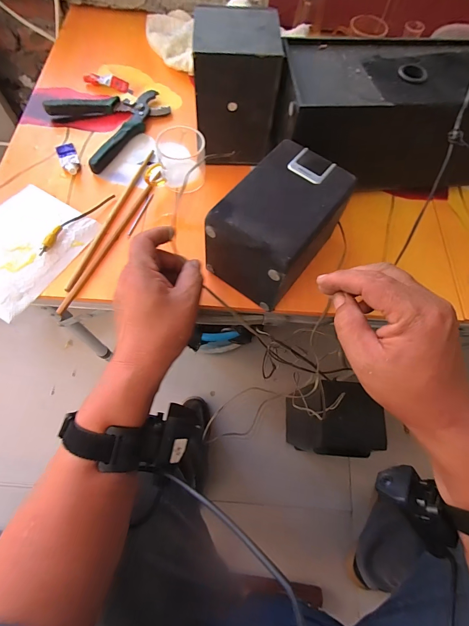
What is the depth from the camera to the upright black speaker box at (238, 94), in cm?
39.8
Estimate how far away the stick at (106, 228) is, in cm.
40.4
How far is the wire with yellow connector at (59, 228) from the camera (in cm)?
39.0
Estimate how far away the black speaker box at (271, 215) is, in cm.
34.7
